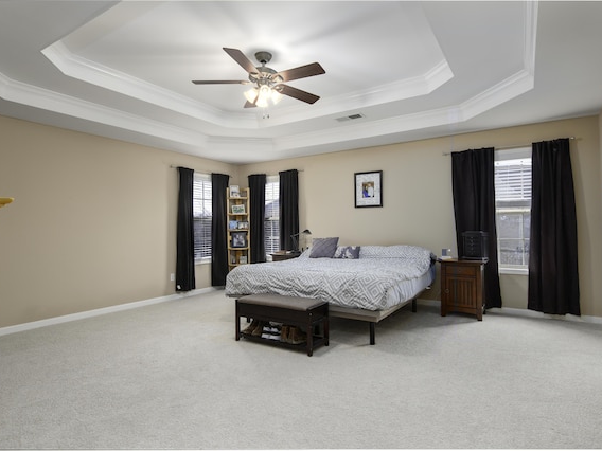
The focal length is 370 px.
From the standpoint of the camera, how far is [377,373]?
9.65ft

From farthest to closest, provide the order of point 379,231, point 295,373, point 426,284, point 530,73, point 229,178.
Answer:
point 229,178 → point 379,231 → point 426,284 → point 530,73 → point 295,373

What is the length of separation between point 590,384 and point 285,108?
4.48 meters

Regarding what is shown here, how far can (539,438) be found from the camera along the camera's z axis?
2.00 metres

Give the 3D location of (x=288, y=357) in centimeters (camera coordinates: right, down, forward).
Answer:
(-11, 119, 333)

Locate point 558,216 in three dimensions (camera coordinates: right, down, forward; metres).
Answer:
(3.14, -0.11, 4.47)

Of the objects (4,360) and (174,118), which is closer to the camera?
(4,360)

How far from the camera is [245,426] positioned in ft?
7.20

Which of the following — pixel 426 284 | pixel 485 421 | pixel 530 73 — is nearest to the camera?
pixel 485 421

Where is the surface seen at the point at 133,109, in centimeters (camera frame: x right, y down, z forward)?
(-211, -146, 467)

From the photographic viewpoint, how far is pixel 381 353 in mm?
3401

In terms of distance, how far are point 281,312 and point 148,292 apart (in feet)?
10.4

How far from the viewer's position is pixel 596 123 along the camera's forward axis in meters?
4.39

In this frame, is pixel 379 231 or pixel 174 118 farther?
pixel 379 231

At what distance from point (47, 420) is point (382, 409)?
2082mm

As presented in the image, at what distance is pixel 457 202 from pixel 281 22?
3410 millimetres

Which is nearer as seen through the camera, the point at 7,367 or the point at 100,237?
the point at 7,367

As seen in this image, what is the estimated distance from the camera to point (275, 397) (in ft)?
8.36

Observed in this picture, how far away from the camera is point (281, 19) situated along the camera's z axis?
308 centimetres

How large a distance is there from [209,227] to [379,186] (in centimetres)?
318

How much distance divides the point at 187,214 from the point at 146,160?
3.53ft

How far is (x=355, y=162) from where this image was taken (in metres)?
6.19

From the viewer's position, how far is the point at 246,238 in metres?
7.11
